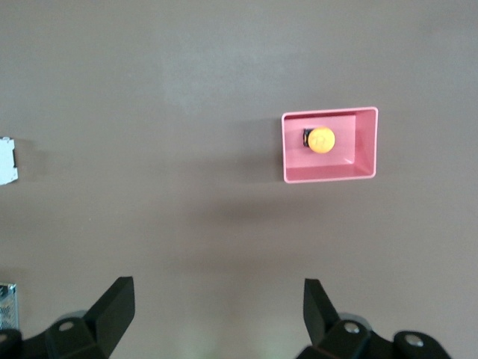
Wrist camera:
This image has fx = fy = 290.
Question: What's the depth to the pink bin (centimetres)?
Answer: approx. 51.7 cm

Question: From this photo, how wide is the yellow cap (centimetres)?
Answer: approx. 4.0 cm

